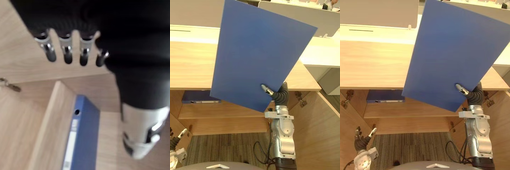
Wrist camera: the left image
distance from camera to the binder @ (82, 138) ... 40 cm.
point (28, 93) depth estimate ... 53 cm.
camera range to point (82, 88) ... 37 cm.
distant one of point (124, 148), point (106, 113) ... Point (106, 113).
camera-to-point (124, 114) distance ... 7 cm.
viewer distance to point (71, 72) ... 29 cm.
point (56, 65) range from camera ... 28 cm.
